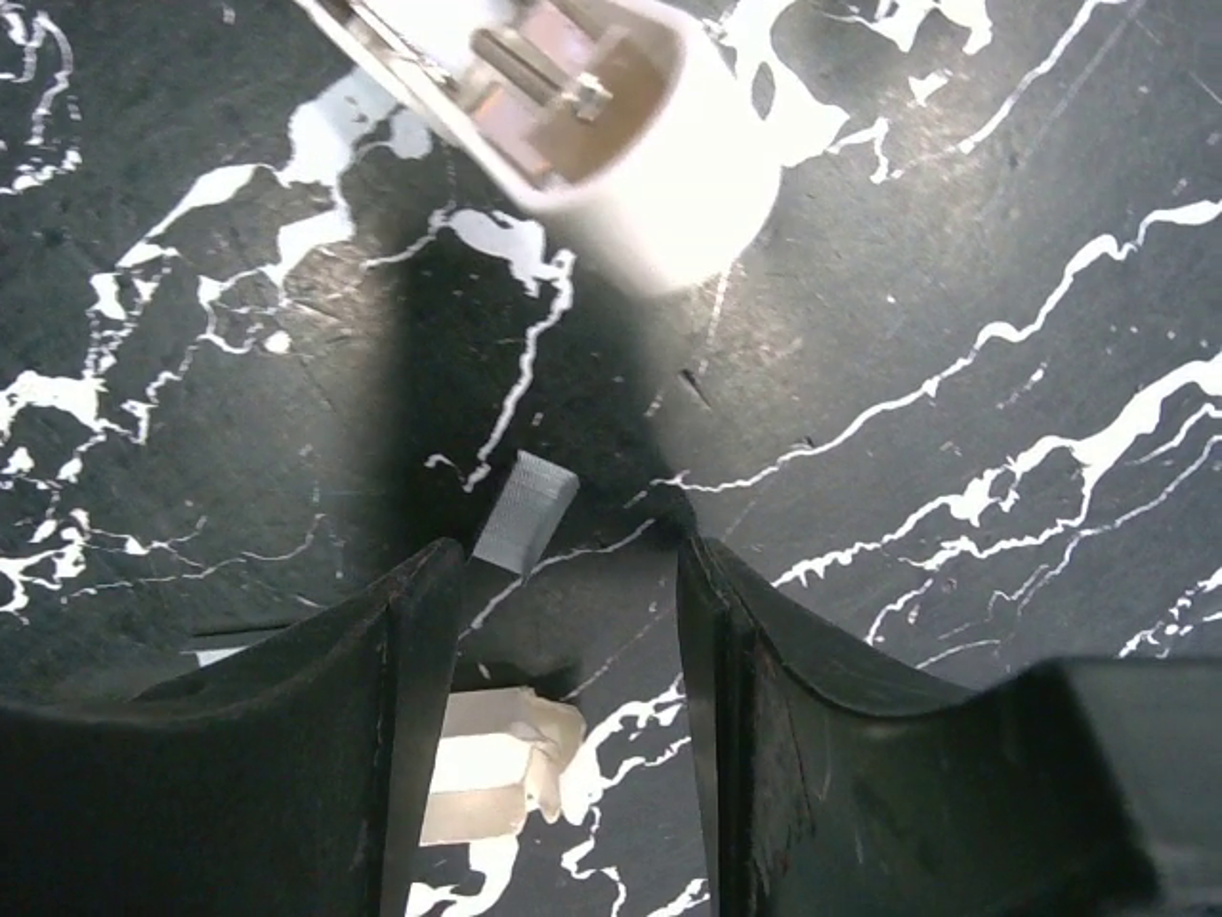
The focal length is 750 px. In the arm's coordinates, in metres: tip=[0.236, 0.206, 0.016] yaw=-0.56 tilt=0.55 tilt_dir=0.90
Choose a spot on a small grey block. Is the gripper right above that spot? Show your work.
Small grey block: pixel (541, 488)
Going straight down, the gripper lands at: (570, 539)
Offset right in the picture ≈ -0.005 m
Offset up in the picture ≈ 0.012 m
Picture right, in the arm's axes = (cos(yaw), sin(yaw)) = (cos(-0.56), sin(-0.56)) = (0.847, -0.531)
Picture up, in the arm's axes = (-sin(yaw), cos(yaw)) = (0.531, 0.847)
Move = offset right × picture right + offset up × picture up = -0.005 × (0.847, -0.531) + 0.012 × (0.531, 0.847) = (0.002, 0.013) m
New position = tip + move = (0.236, 0.206) + (0.002, 0.013) = (0.238, 0.219) m
Distance to move = √(0.002² + 0.013²) = 0.013 m
Lined up (within 0.02 m)? 0.013 < 0.02, so yes
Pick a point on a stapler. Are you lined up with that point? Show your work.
Stapler: pixel (604, 113)
Going straight down, the gripper lands at: (570, 539)
Offset right in the picture ≈ 0.001 m
Offset up in the picture ≈ 0.072 m
Picture right, in the arm's axes = (cos(yaw), sin(yaw)) = (cos(-0.56), sin(-0.56)) = (0.847, -0.531)
Picture up, in the arm's axes = (-sin(yaw), cos(yaw)) = (0.531, 0.847)
Move = offset right × picture right + offset up × picture up = 0.001 × (0.847, -0.531) + 0.072 × (0.531, 0.847) = (0.039, 0.060) m
New position = tip + move = (0.236, 0.206) + (0.039, 0.060) = (0.275, 0.266) m
Distance to move = √(0.039² + 0.060²) = 0.072 m
Lined up (within 0.02 m)? 0.072 ≥ 0.02, so no
